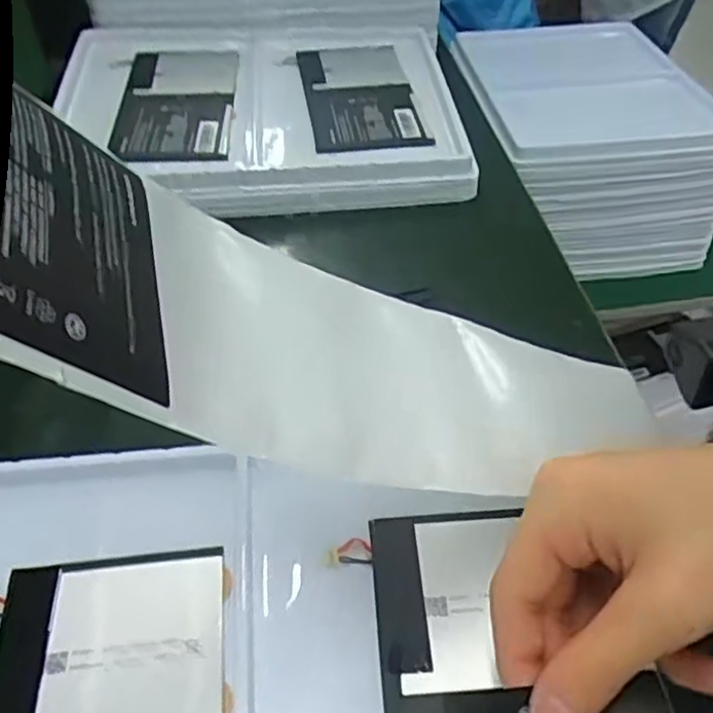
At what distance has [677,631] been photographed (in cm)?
22.5

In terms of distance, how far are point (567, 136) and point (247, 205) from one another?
521 mm

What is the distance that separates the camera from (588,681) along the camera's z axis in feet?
0.763

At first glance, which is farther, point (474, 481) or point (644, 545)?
point (474, 481)

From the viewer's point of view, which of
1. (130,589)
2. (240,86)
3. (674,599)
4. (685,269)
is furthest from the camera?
(685,269)

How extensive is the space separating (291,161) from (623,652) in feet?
1.306

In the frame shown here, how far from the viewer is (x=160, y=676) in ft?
0.931

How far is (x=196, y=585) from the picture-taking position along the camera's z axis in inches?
12.28

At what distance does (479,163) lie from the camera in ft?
1.778

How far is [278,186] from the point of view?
52.0 cm

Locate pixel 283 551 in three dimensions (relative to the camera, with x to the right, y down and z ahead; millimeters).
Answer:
(-33, 86, 319)

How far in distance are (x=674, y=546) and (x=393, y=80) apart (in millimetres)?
497

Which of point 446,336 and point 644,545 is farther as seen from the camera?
point 446,336

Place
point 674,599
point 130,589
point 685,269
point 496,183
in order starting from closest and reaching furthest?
1. point 674,599
2. point 130,589
3. point 496,183
4. point 685,269

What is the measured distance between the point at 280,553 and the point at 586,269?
604 mm

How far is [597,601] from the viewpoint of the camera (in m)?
0.266

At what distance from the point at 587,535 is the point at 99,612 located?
200 millimetres

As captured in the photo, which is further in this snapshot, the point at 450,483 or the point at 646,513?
the point at 450,483

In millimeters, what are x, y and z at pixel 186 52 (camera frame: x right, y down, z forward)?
(-154, -276, 652)

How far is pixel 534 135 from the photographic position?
0.873 meters

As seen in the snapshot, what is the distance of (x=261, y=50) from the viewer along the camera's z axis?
649 millimetres

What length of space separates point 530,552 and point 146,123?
455 millimetres

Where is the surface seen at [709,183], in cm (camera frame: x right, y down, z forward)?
(36.6, -18.0, 74.6)
